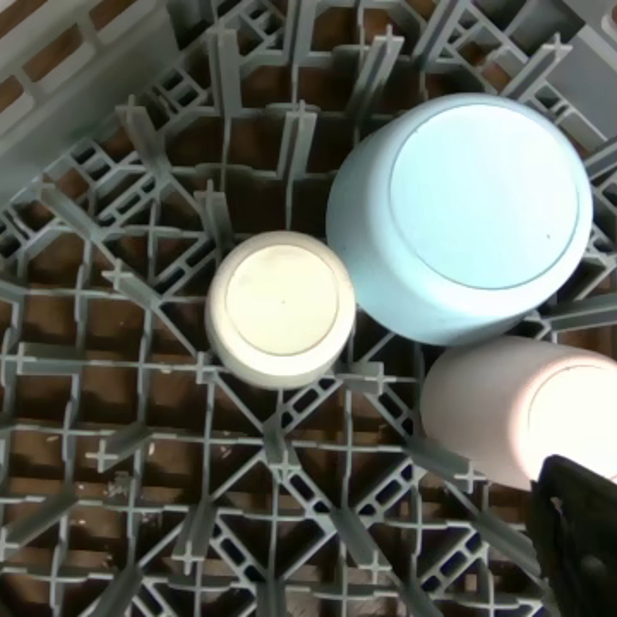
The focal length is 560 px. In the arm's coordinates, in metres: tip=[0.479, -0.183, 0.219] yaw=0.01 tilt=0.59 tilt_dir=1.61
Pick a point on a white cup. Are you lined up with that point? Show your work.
White cup: at (528, 400)
Where the gripper would land: (256, 433)
Error right in the image ≈ 0.108 m
Error up in the image ≈ 0.019 m
Image right, in the arm's axes = (cos(yaw), sin(yaw)) = (cos(0.01), sin(0.01)) = (1.000, 0.010)
Image up, in the arm's axes = (-sin(yaw), cos(yaw)) = (-0.010, 1.000)
Move = error right * image right + error up * image up = 0.108 * (1.000, 0.010) + 0.019 * (-0.010, 1.000) = (0.108, 0.020) m
Goal = tip + move = (0.479, -0.183) + (0.108, 0.020) = (0.587, -0.163) m
Length of the move = sqrt(0.108^2 + 0.020^2) = 0.110 m
Lined up (within 0.02 m)? 0.110 >= 0.02, so no
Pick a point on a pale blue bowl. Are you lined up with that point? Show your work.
Pale blue bowl: at (460, 203)
Where the gripper would land: (256, 433)
Error right in the image ≈ 0.085 m
Error up in the image ≈ 0.100 m
Image right, in the arm's axes = (cos(yaw), sin(yaw)) = (cos(0.01), sin(0.01)) = (1.000, 0.010)
Image up, in the arm's axes = (-sin(yaw), cos(yaw)) = (-0.010, 1.000)
Move = error right * image right + error up * image up = 0.085 * (1.000, 0.010) + 0.100 * (-0.010, 1.000) = (0.084, 0.101) m
Goal = tip + move = (0.479, -0.183) + (0.084, 0.101) = (0.563, -0.082) m
Length of the move = sqrt(0.084^2 + 0.101^2) = 0.131 m
Lined up (within 0.02 m)? 0.131 >= 0.02, so no
